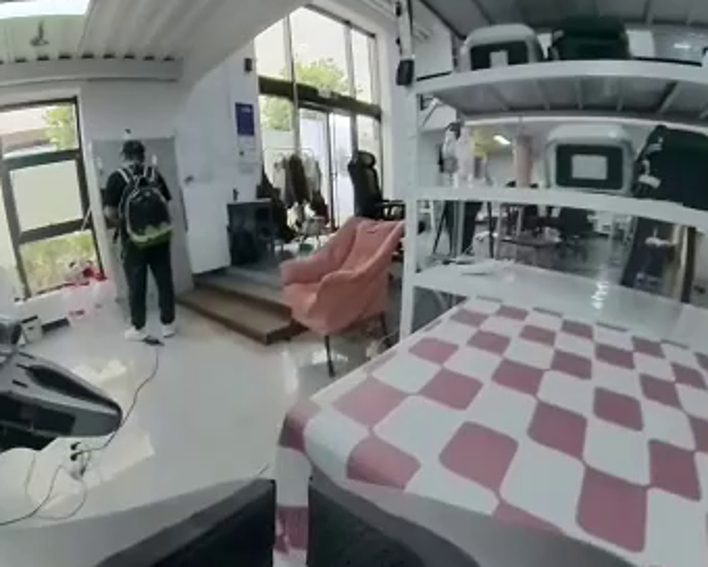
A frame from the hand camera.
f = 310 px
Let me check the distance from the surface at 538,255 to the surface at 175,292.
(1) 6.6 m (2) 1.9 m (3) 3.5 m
(3) 3.5 m
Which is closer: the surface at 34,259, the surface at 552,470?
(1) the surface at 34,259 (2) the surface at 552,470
(2) the surface at 552,470
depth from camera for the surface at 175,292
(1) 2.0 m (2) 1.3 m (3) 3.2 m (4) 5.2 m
(3) 3.2 m
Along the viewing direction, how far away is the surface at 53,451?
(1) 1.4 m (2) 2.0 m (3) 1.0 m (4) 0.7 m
(3) 1.0 m
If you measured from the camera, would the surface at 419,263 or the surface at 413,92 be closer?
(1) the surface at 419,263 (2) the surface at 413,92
(2) the surface at 413,92
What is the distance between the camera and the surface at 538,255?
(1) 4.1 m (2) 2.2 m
(2) 2.2 m
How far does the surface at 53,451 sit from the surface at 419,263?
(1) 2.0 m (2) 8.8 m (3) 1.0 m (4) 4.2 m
(1) 2.0 m
